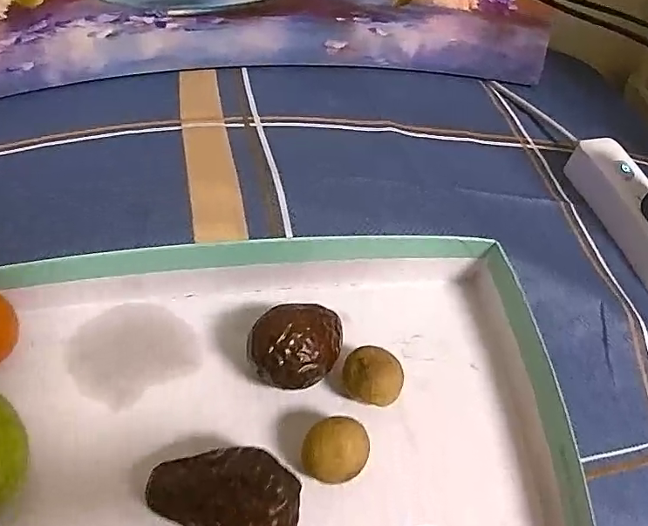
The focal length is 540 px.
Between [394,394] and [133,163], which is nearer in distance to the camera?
[394,394]

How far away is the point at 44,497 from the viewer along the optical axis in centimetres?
17.4

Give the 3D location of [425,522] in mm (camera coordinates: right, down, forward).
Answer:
(45, 101, 197)

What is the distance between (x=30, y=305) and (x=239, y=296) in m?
0.099

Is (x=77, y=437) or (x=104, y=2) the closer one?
(x=77, y=437)

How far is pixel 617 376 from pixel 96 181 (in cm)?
30.7

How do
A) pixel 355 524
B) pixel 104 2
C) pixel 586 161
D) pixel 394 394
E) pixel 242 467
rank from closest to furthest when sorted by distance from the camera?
1. pixel 242 467
2. pixel 355 524
3. pixel 394 394
4. pixel 104 2
5. pixel 586 161

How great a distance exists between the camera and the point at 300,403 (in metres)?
0.219

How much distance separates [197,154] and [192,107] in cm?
5.3

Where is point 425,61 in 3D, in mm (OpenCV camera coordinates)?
(86, -162, 404)

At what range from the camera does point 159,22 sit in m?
0.338

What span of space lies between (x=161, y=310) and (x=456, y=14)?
1.055 ft

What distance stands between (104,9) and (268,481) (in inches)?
12.62

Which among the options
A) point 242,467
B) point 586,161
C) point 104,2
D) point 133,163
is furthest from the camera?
point 586,161

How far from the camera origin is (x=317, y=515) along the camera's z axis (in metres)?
0.191

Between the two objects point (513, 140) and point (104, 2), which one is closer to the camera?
point (104, 2)

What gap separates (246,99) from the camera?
0.348 meters

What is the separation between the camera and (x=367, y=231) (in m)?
0.280

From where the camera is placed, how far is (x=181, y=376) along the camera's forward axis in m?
0.218

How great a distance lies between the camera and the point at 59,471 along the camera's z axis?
18.2 cm

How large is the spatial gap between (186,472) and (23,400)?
0.085 meters

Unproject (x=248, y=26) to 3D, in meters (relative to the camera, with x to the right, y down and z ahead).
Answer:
(-0.044, -0.172, 0.358)

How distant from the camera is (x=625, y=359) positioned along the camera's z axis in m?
0.268
